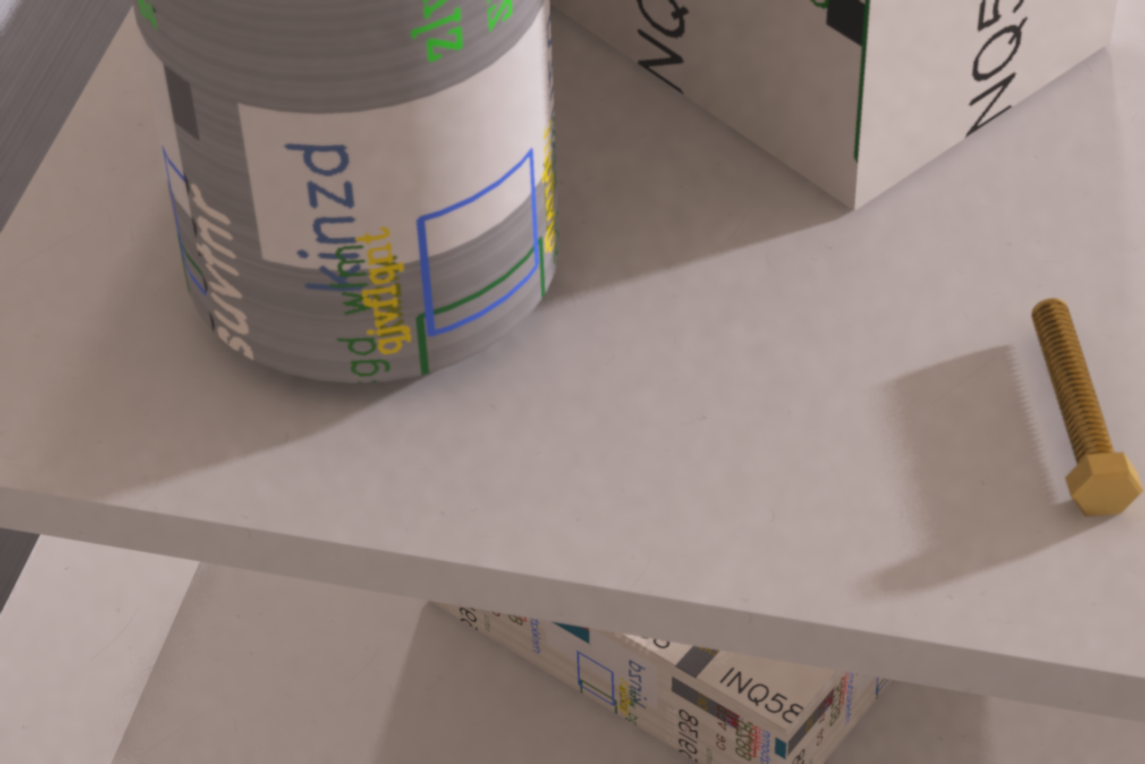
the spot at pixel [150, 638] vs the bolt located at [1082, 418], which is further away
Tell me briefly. the spot at pixel [150, 638]
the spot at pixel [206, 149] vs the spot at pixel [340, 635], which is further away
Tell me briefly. the spot at pixel [340, 635]
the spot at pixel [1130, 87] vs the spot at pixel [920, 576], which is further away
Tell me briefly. the spot at pixel [1130, 87]
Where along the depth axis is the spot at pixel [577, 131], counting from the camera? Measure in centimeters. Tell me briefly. About 42.7 cm.
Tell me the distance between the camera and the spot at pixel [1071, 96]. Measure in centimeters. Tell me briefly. Its depth is about 43.1 cm.
